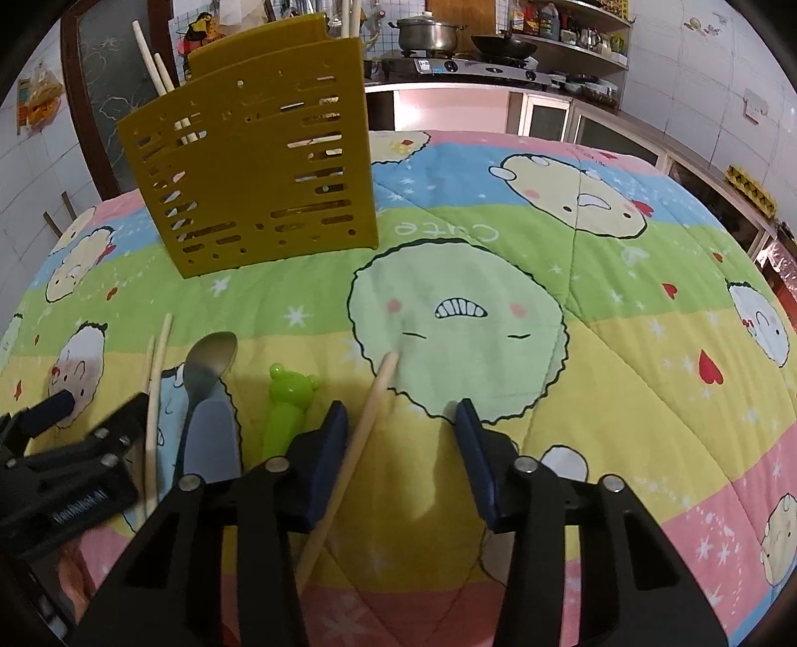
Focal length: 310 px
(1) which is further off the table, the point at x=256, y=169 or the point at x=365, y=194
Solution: point at x=256, y=169
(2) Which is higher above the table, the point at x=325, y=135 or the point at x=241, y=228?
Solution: point at x=325, y=135
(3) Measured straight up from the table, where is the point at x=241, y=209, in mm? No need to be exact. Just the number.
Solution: 38
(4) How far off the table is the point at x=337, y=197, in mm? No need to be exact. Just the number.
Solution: 33
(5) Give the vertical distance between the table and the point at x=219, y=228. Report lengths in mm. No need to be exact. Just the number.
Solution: 29
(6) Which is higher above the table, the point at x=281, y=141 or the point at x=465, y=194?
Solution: point at x=281, y=141
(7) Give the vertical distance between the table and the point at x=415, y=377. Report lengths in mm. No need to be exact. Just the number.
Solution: 0
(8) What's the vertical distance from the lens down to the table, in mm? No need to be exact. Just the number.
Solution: 119
